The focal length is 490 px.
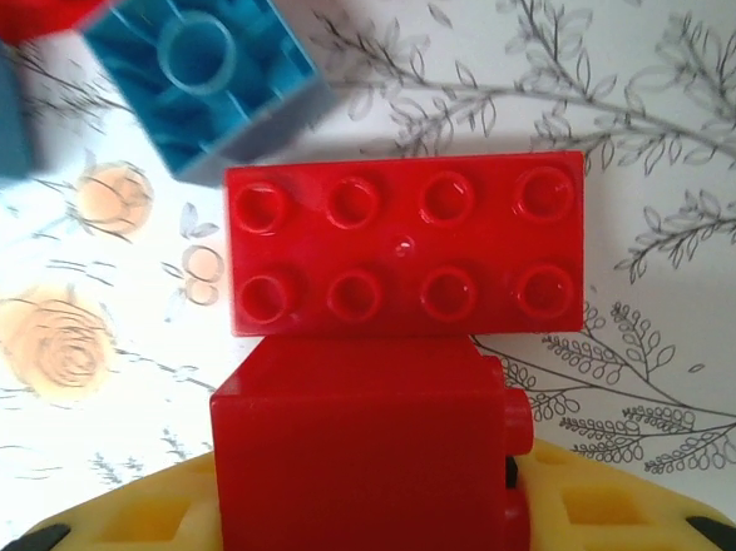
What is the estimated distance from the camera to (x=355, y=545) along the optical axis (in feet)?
0.200

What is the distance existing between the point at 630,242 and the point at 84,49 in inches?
4.97

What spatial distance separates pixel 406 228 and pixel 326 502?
1.79 inches

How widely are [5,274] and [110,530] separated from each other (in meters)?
0.084

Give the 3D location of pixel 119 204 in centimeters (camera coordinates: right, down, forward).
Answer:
(-5.7, -1.6, 11.2)

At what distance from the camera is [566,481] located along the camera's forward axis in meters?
0.071

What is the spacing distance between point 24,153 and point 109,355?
4.9cm

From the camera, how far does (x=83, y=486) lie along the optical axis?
11.9 centimetres

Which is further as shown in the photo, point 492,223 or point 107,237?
point 107,237

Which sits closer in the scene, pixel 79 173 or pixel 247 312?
pixel 247 312

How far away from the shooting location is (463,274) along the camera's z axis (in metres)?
0.083

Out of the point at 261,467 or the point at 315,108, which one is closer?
the point at 261,467

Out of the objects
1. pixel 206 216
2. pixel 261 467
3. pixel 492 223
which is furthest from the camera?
pixel 206 216

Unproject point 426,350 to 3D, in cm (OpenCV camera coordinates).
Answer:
(0.9, 1.2, 7.7)

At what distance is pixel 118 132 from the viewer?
11.0 cm

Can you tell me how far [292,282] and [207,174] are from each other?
2.8cm

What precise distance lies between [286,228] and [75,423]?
0.256 feet

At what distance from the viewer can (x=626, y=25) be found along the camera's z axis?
0.319 ft

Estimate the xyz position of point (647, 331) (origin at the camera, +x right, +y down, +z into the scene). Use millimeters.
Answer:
(59, 12, 102)

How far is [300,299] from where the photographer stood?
86mm

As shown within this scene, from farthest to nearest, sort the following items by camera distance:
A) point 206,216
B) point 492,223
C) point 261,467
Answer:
point 206,216
point 492,223
point 261,467

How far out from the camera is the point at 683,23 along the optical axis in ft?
0.316

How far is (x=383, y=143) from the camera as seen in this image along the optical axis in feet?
0.342
